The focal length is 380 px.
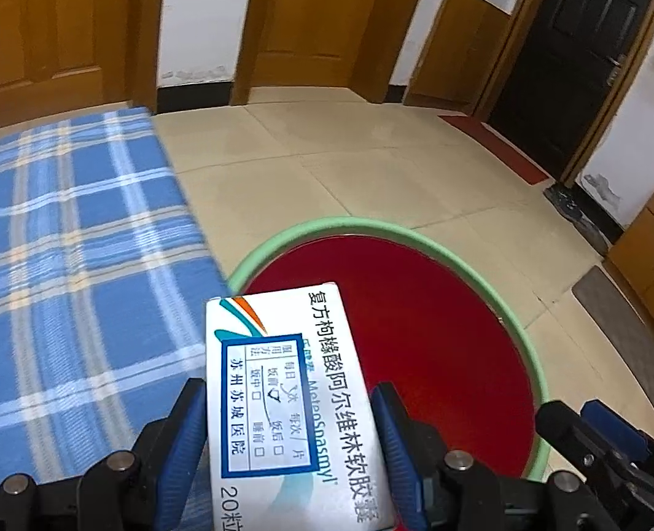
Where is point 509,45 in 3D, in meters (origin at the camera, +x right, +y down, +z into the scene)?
(1.307, -1.559, 2.105)

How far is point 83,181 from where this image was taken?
0.23 metres

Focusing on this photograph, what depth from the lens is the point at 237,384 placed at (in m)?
0.11

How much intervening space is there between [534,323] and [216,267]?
3.992 feet

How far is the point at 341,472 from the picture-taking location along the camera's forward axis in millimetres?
89

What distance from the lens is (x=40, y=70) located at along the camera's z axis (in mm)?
1080

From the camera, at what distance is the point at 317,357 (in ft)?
0.38

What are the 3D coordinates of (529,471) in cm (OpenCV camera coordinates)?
(13.0, 12.4, 18.5)

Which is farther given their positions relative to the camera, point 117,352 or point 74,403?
point 117,352

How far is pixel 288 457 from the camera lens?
0.09 metres

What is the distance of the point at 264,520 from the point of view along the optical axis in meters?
0.08

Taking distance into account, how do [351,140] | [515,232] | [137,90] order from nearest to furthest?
[137,90] → [515,232] → [351,140]

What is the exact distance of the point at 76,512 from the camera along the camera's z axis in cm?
5.2

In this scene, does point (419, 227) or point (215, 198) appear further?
point (419, 227)

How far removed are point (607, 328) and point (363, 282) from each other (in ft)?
4.93

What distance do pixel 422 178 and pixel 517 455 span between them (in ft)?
4.85

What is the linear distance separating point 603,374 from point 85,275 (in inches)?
59.53

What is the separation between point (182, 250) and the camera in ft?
0.69

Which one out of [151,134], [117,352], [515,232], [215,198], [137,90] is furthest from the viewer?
[515,232]

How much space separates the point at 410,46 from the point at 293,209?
146.0 centimetres

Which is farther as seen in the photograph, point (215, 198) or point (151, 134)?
point (215, 198)

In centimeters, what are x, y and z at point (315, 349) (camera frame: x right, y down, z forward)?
(-0.3, 2.6, 11.6)

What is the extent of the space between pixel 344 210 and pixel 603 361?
1.14 meters
